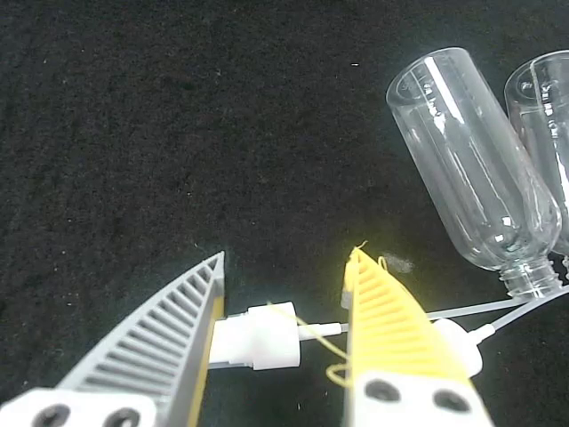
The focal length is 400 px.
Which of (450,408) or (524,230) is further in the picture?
(524,230)

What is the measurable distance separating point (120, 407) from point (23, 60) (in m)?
0.19

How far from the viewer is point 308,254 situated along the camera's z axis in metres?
0.17

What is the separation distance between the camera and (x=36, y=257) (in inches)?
6.27

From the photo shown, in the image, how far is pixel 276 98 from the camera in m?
0.20

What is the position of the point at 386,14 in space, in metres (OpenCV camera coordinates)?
(0.065, -0.112, 0.236)

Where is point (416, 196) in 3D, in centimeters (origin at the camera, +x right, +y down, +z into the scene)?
(6.7, -0.5, 19.2)

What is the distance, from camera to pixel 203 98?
19.8 cm

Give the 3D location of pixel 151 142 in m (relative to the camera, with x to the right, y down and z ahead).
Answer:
(-0.056, -0.029, 0.185)

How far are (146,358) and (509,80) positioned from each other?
0.716 feet

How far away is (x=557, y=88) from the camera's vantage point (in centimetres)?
19.1

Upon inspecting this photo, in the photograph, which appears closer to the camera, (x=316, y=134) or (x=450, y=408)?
(x=450, y=408)

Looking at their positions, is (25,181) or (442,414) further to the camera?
(25,181)

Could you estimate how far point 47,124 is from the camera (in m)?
0.18

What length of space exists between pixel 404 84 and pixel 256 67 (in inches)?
2.98

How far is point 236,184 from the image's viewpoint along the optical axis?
0.18 m

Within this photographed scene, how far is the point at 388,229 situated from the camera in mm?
183

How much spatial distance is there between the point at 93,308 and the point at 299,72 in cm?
14.7

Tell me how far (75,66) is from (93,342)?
12.9cm

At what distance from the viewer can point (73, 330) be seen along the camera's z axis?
15.1cm

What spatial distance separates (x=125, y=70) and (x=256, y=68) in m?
0.06
